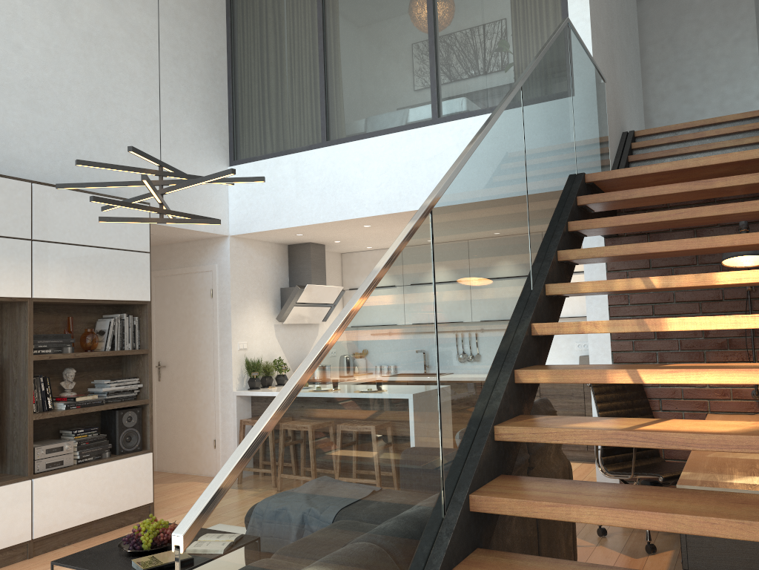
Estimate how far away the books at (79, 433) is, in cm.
485.0
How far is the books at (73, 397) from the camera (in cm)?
480.6
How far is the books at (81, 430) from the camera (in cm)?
486.1
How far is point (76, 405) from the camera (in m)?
4.758
